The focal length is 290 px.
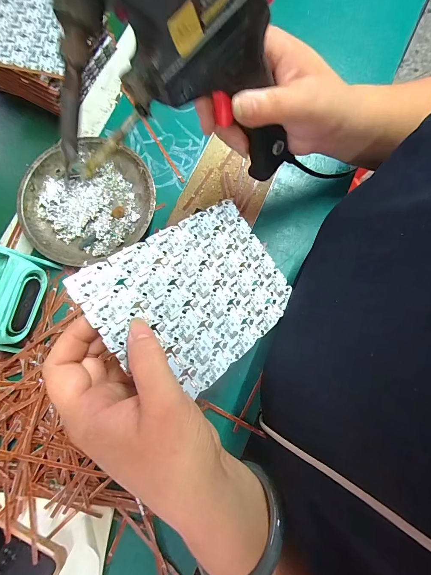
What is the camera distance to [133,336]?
0.17 metres

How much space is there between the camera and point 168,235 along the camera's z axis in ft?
0.70

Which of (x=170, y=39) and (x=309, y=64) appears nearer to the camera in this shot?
(x=170, y=39)

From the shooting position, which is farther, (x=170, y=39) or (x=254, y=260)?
(x=254, y=260)

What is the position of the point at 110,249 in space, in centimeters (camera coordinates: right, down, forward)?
(-11.5, -4.2, 31.9)

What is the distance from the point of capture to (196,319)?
20.3 centimetres

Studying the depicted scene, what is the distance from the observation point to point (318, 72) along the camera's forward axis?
0.20 meters

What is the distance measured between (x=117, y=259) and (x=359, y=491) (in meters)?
0.18

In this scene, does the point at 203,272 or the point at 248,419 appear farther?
the point at 248,419

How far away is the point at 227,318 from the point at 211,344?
24mm

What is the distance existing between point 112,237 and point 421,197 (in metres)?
0.28

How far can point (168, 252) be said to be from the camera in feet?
0.68

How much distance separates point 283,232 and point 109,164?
21.8cm

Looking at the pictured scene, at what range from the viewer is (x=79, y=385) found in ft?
0.53

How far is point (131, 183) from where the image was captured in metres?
0.34

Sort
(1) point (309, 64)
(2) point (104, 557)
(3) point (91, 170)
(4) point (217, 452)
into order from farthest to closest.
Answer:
(3) point (91, 170) > (2) point (104, 557) > (1) point (309, 64) > (4) point (217, 452)

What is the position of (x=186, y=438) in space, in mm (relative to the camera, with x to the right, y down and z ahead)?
(-15, 76, 146)

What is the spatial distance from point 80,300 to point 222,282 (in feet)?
0.33

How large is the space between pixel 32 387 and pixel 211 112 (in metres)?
0.29

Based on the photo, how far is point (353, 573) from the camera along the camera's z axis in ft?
0.44

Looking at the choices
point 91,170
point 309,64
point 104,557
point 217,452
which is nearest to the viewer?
point 217,452

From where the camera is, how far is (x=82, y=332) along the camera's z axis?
0.570 feet

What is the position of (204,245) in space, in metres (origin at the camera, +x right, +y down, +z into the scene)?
(-0.008, -0.032, 0.224)
